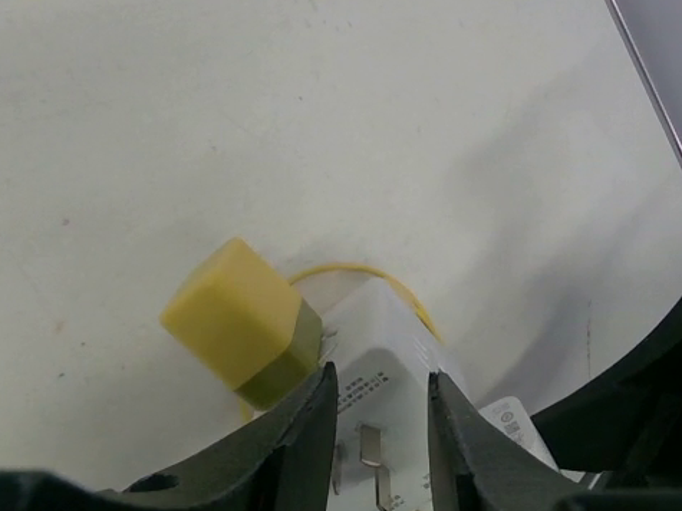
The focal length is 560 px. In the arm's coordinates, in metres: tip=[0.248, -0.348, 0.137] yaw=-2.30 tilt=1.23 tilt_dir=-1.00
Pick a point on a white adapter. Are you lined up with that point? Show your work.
White adapter: at (385, 353)
Spot straight below the gripper: (226, 411)
Gap right in the picture ≈ 0.013 m
Gap up in the picture ≈ 0.012 m
Picture right, in the arm's axes = (cos(yaw), sin(yaw)) = (cos(-2.30), sin(-2.30)) = (-0.666, -0.746)
Picture up, in the arm's axes = (-sin(yaw), cos(yaw)) = (0.746, -0.666)
Move = gap right × picture right + gap up × picture up = 0.013 × (-0.666, -0.746) + 0.012 × (0.746, -0.666) = (0.000, -0.018) m
New position = tip + move = (0.248, -0.348) + (0.000, -0.018) = (0.248, -0.366) m
Distance to move = √(0.000² + (-0.018)²) = 0.018 m
Lined up (within 0.02 m)? 0.018 < 0.02, so yes
